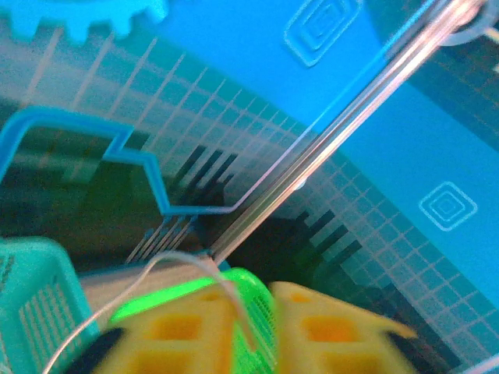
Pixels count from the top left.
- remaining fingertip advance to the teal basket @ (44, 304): 19 centimeters.
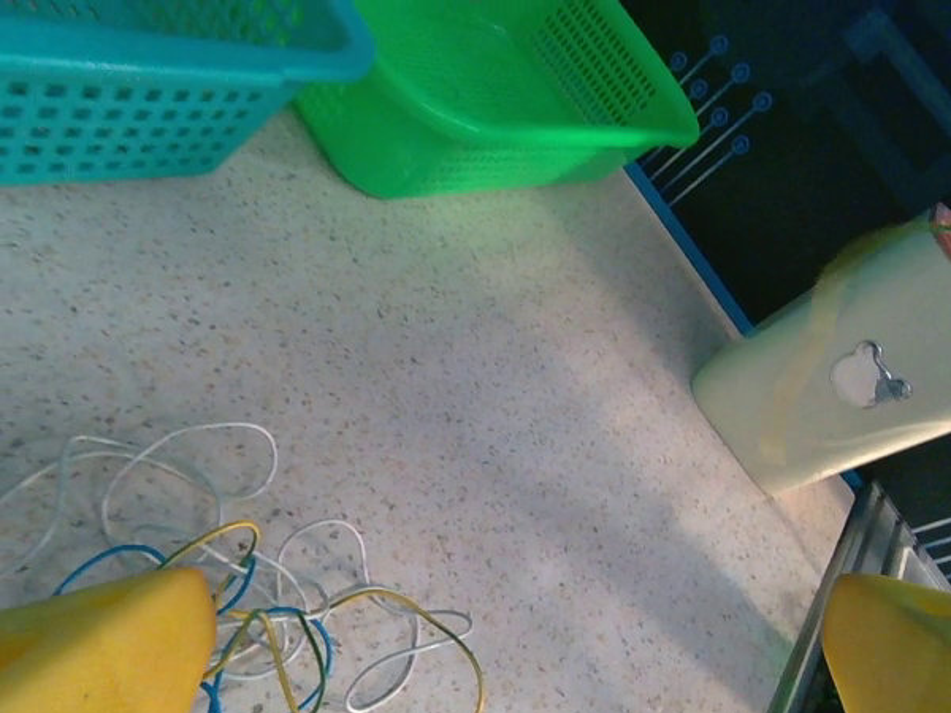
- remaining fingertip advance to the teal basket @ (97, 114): 17 centimeters.
